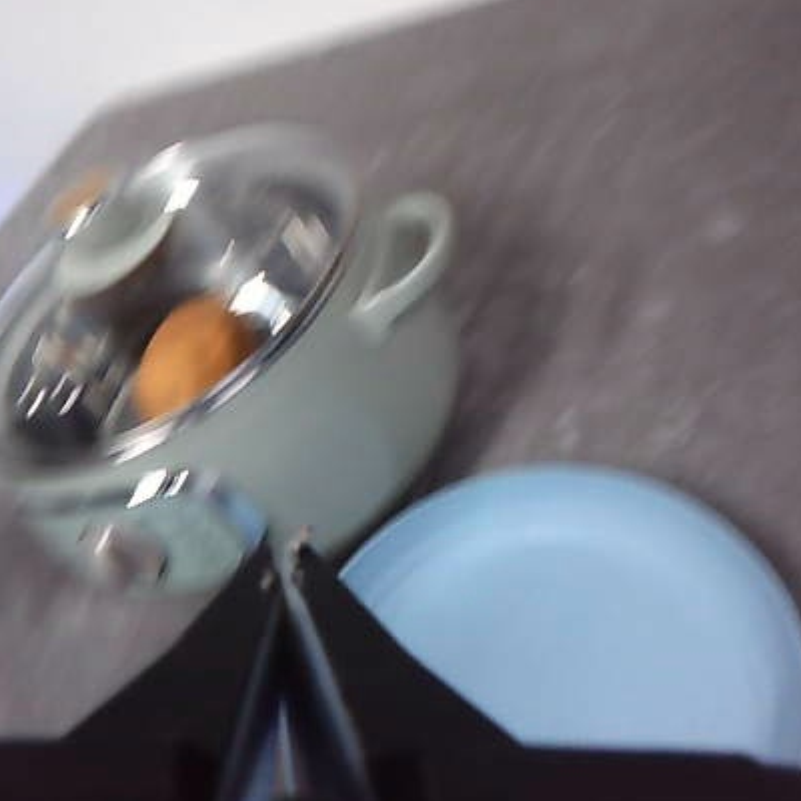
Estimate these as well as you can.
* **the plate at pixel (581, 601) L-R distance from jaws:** 123mm right.
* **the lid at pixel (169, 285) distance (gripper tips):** 421mm.
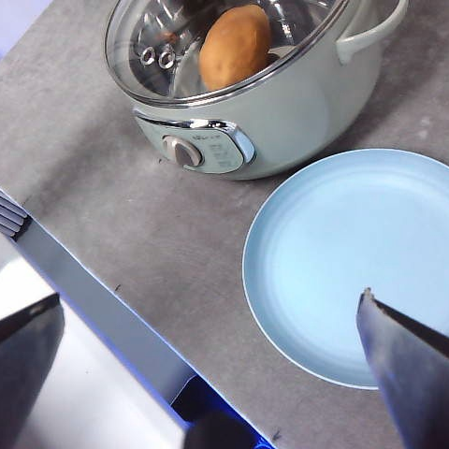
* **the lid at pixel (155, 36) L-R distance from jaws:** 58mm left.
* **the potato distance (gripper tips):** 317mm.
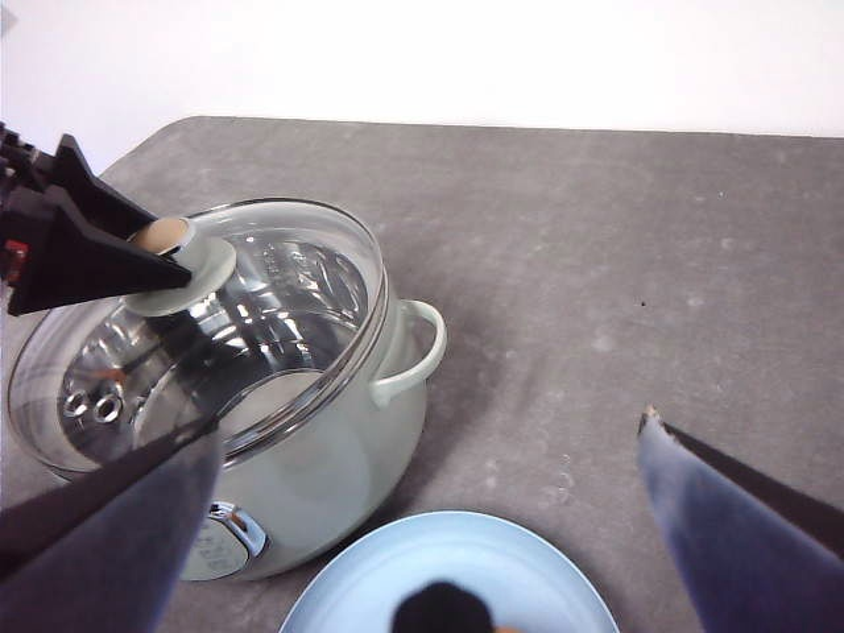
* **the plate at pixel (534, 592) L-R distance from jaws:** 60mm right.
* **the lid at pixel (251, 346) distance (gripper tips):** 378mm.
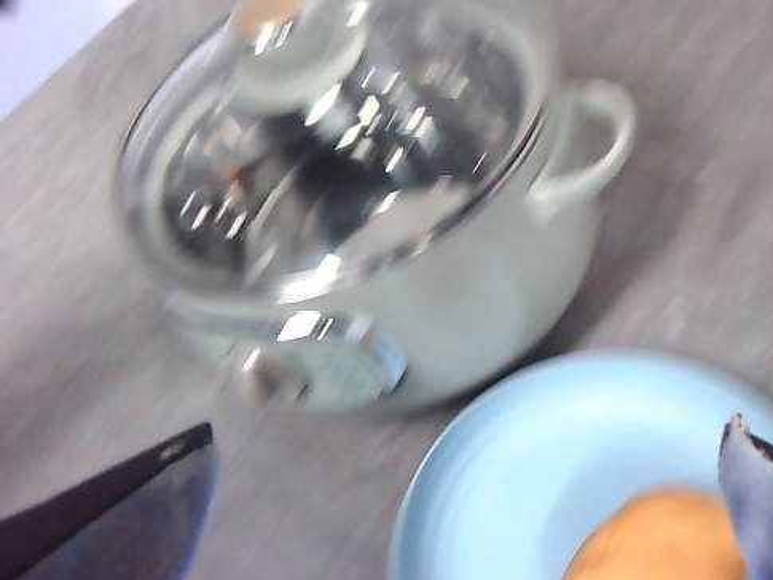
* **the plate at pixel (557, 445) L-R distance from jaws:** 45mm right.
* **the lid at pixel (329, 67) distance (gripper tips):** 257mm.
